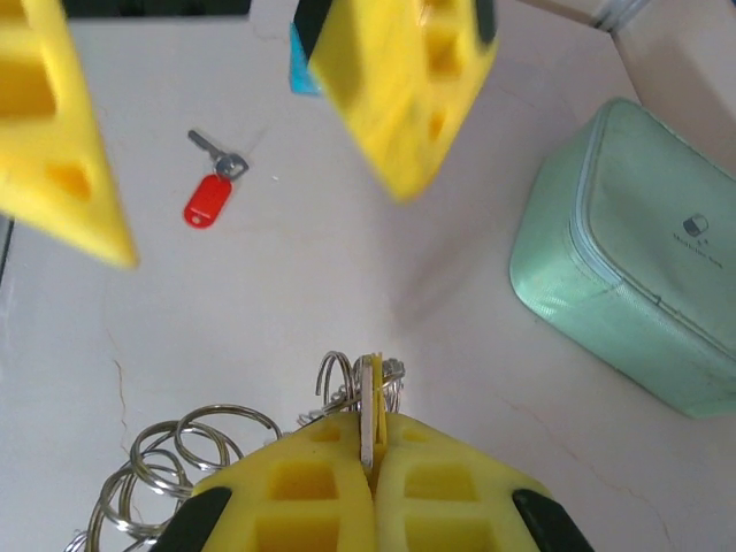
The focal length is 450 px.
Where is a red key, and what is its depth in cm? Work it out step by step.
Position in the image: (213, 192)
Opposite edges: (195, 193), (221, 209)
Size in pixels = √((221 − 195)² + (209 − 193)²) = 31 px
True size ≈ 2.2 cm
Depth = focal length × true size / size in pixels = 450 × 2.2 / 31 = 31.9 cm
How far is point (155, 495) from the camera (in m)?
0.247
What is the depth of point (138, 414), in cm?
25.9
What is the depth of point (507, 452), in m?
0.339
